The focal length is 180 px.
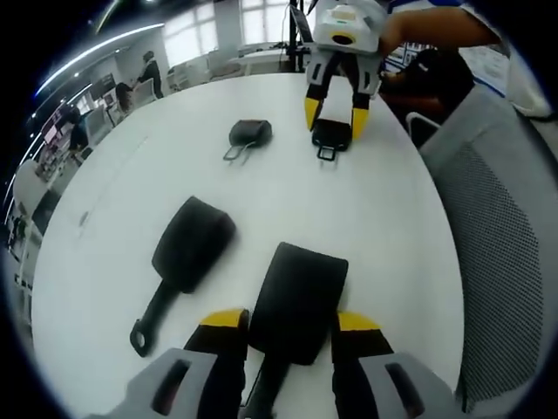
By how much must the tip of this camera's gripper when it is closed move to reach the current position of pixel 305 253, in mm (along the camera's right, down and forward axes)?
(8, -38, 0)

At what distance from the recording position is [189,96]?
1.501 feet

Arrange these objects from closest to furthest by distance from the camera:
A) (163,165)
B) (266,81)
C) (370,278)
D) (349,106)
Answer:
(370,278)
(163,165)
(349,106)
(266,81)

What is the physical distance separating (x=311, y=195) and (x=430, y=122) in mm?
759

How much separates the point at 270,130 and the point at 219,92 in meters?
0.363

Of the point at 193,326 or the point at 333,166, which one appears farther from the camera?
the point at 333,166

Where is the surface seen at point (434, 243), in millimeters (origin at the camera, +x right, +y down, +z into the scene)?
(153, 23, 146)

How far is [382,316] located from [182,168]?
280mm

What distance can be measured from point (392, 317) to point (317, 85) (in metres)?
0.271

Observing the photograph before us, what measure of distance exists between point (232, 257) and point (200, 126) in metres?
0.279

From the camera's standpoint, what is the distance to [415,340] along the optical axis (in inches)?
3.92

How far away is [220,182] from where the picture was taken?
0.195 metres

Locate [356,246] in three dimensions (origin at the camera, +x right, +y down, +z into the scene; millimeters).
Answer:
(59, 21, 149)

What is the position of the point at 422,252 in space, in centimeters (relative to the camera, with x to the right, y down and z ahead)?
(13.0, 3.0, 14.2)

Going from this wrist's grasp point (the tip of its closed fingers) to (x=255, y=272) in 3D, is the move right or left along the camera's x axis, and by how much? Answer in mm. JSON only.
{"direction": "left", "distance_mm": 29}

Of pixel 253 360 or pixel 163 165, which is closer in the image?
pixel 253 360

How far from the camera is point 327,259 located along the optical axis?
4.50 inches

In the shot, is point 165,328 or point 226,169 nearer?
point 165,328

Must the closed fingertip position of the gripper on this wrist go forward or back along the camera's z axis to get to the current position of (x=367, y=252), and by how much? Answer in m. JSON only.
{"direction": "forward", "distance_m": 0.030}

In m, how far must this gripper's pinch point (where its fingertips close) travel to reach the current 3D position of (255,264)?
0.047

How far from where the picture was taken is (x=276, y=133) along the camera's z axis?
0.249 metres

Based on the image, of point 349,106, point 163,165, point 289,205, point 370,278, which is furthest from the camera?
point 349,106

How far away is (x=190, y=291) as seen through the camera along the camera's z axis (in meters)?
0.126

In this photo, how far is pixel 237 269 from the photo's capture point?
14.1 cm

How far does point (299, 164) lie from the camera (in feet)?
0.684

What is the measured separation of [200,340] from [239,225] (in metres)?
0.112

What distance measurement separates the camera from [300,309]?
0.093m
